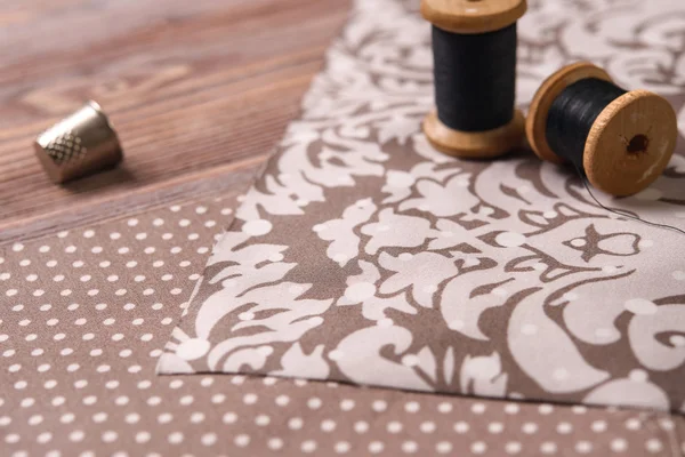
**Question:** Distance of the wooden spool of black thread located at column 602, row 129 from the lens? Don't use digits.
**Answer:** Thirty centimetres.

**Question:** To grasp the black thread wound on spool located at column 475, row 78, what opening width is needed? Don't use digits.
**Answer:** Two centimetres.

**Question:** Determine whether the metal thimble located at column 79, row 145 is wider than 3 centimetres.
**Answer:** No.

